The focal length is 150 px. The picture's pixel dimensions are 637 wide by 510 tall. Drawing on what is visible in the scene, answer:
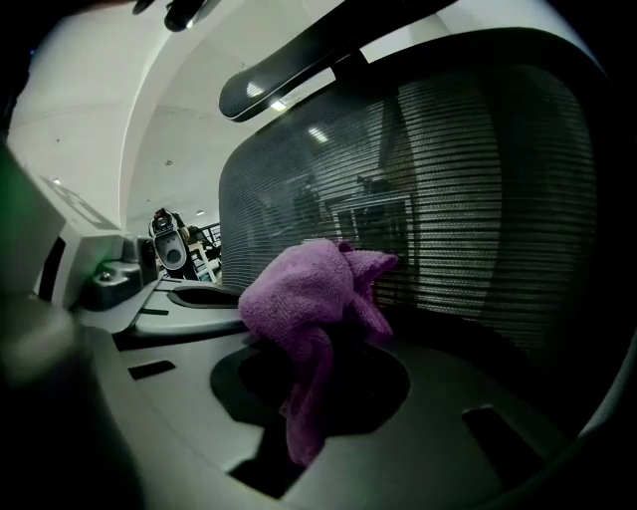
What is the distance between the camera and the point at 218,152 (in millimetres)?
3390

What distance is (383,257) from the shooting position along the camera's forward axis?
0.309 feet

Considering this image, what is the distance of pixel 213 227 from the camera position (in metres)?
3.29

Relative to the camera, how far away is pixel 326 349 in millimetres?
77

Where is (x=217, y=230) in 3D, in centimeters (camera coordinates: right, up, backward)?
(-248.4, 52.4, -334.8)

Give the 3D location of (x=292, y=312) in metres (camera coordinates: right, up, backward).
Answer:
(-0.012, -0.031, -0.073)

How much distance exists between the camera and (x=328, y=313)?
3.12 inches

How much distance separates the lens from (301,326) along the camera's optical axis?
0.07 metres

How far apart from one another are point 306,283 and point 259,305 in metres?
0.03

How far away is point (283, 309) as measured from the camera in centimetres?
7.4

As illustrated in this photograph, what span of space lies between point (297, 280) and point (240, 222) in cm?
18.3

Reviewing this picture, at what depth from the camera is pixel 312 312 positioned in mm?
76

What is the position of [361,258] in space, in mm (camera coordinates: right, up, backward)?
(30, -5, -96)

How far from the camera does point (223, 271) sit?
0.24m

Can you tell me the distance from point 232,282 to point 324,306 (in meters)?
0.20
